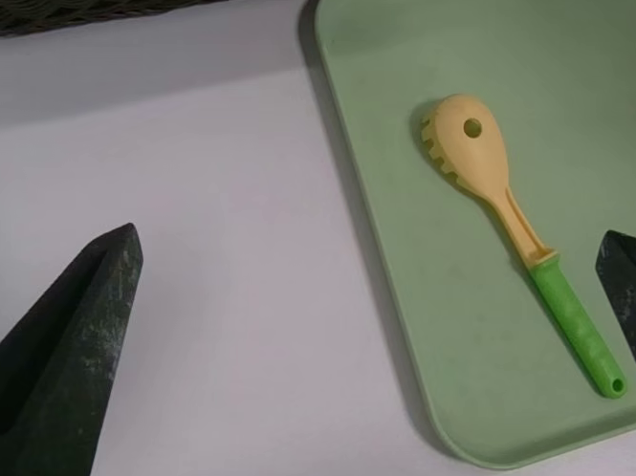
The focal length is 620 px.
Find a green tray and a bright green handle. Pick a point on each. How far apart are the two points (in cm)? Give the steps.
Green tray: pixel (581, 29), depth ≈ 35.5 cm
Bright green handle: pixel (569, 313), depth ≈ 30.5 cm
Difference across the image ≈ 16.3 cm
Depth difference = 35.5 - 30.5 = 5.0 cm
Straight-line distance = √(difference across the image² + depth difference²) = √(16.3² + 5.0²) = 17.0 cm
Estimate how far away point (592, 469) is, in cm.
29.9
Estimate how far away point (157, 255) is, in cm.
30.0
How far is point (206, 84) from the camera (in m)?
0.323
